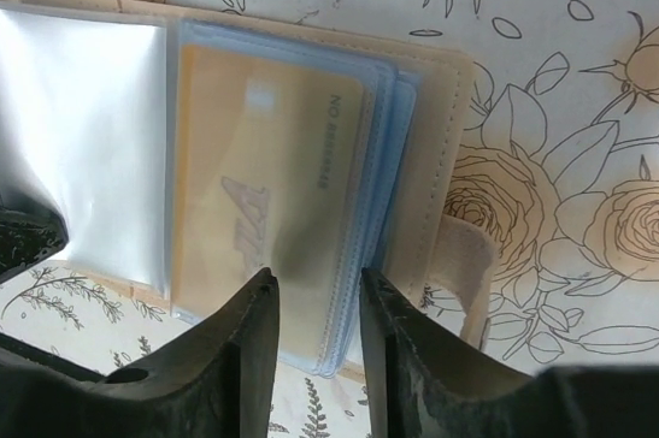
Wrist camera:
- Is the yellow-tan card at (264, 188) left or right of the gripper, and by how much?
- Left by 1.5 centimeters.
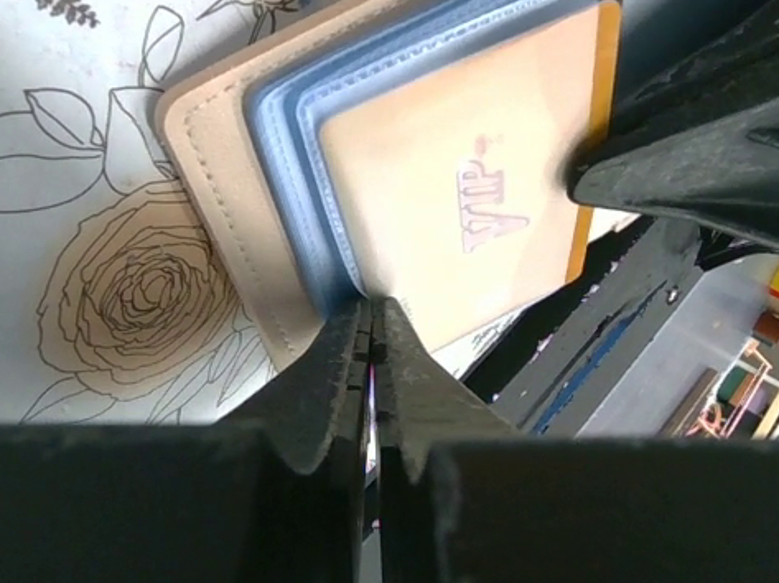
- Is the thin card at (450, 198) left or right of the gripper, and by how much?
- Right by 1.5 centimeters.
